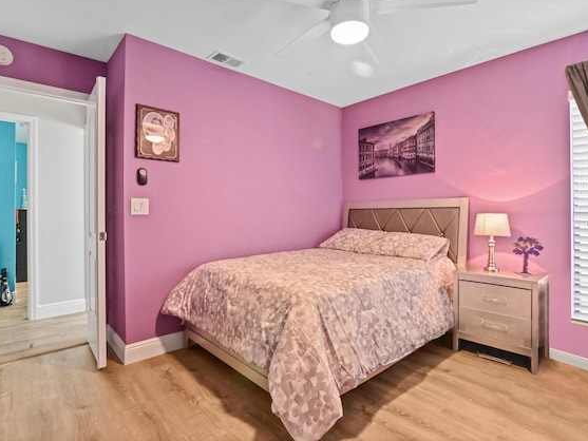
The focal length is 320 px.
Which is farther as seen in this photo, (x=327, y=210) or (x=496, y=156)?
(x=327, y=210)

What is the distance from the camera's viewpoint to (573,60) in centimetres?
240

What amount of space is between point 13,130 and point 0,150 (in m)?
0.30

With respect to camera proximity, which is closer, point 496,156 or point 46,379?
point 46,379

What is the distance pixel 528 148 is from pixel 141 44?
325cm

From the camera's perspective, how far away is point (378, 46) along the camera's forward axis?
2.62 meters

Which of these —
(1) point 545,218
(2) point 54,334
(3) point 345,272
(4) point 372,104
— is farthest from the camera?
(4) point 372,104

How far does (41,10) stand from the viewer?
215cm

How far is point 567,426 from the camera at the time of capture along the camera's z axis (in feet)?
5.61

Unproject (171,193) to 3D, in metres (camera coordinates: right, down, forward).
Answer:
(-1.03, -0.23, 2.67)

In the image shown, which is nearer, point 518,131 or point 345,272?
point 345,272

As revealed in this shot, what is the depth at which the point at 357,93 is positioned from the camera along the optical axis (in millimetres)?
3680

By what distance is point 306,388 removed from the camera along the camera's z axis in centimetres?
150

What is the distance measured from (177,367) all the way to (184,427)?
28.7 inches

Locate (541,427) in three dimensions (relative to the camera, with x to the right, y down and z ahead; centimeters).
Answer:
(132, 111, 170)

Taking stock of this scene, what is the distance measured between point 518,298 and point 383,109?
2385mm

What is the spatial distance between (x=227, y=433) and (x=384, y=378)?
1.13m

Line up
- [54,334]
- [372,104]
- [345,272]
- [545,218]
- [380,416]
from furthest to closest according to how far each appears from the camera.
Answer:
[372,104] > [54,334] > [545,218] > [345,272] > [380,416]

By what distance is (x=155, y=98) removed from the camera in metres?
2.59

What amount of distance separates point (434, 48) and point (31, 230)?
4406 millimetres

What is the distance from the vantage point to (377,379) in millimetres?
2223

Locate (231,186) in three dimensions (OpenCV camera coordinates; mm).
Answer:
(-601, -332, 3069)

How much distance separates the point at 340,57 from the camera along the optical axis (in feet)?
9.24
